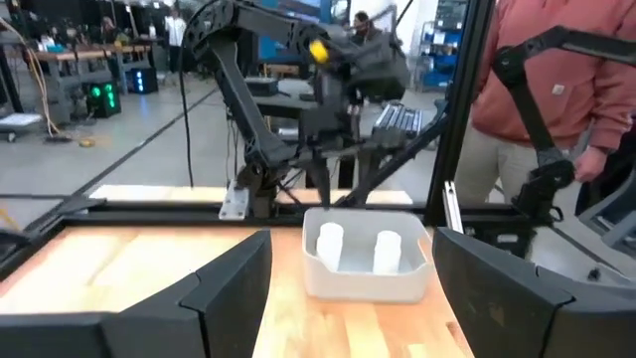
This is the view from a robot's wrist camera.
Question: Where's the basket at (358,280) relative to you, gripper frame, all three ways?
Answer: 40 mm right, 222 mm down and 274 mm forward, relative to the hand.

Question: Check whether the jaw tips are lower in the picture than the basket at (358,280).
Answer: No.

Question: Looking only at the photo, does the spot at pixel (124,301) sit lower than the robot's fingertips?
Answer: Yes.

